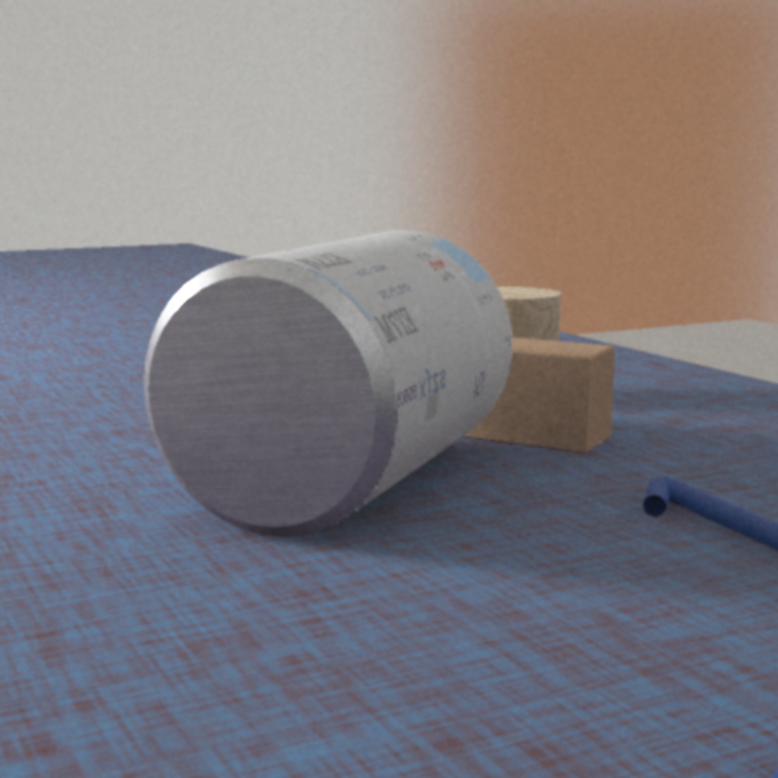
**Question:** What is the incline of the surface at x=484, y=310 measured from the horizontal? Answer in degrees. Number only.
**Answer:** 67

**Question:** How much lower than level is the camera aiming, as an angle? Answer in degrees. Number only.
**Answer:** 12

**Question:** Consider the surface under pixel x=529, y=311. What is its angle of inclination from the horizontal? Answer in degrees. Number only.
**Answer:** 90

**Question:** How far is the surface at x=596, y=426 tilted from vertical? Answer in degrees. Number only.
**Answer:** 0

